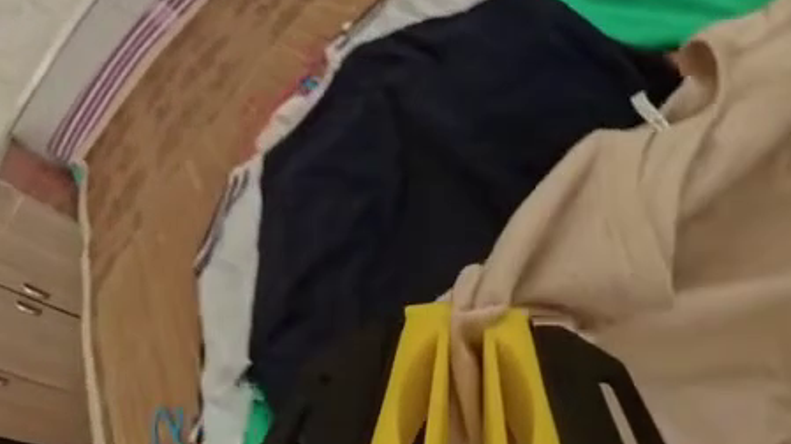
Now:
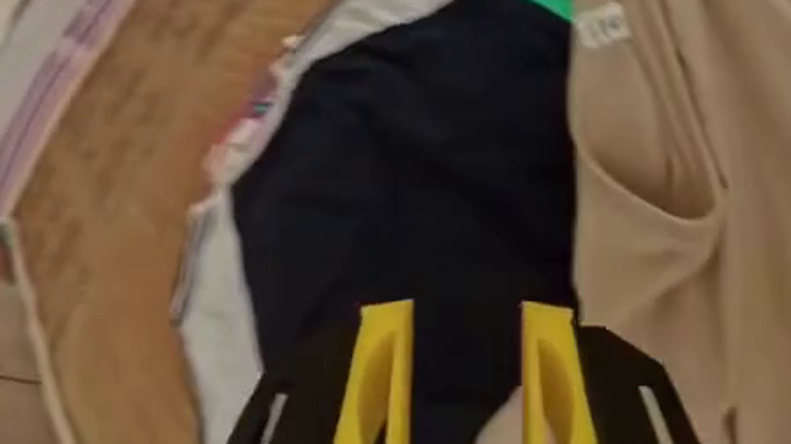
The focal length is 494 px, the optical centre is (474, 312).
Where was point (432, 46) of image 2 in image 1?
[463, 39]
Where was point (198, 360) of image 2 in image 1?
[204, 309]
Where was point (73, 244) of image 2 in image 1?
[132, 192]
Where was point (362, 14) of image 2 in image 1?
[408, 5]
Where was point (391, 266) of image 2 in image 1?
[389, 244]
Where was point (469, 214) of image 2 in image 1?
[465, 202]
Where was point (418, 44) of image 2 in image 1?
[451, 37]
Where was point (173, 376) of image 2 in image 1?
[190, 324]
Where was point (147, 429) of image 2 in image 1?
[158, 370]
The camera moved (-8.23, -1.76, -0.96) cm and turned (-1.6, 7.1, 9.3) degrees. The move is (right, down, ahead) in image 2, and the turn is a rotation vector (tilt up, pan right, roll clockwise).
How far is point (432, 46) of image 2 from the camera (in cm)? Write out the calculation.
Same point in image 1: (463, 39)
Lens distortion: too large to triangulate
Depth ≈ 52.5 cm
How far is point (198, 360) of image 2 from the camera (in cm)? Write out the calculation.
Same point in image 1: (204, 309)
Lens distortion: too large to triangulate
Depth ≈ 56.9 cm
